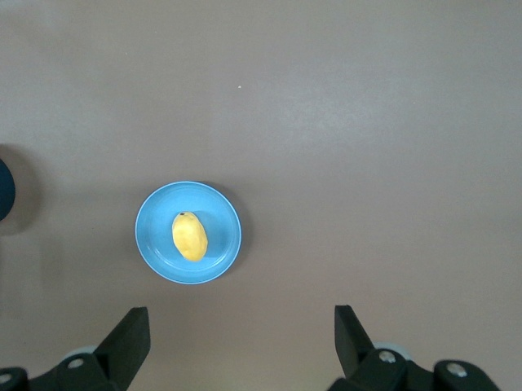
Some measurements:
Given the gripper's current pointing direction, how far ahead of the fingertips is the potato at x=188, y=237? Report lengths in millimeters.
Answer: About 369 millimeters, forward only.
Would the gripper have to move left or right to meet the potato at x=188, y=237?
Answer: Left, as far as I can tell.
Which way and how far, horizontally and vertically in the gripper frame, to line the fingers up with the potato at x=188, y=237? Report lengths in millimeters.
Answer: Move the gripper 111 millimeters left and 52 millimeters down.
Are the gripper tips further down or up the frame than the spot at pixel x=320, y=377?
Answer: In the frame, the gripper tips appear further up.
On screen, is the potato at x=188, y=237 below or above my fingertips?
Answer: The potato at x=188, y=237 appears above the fingertips in the image.
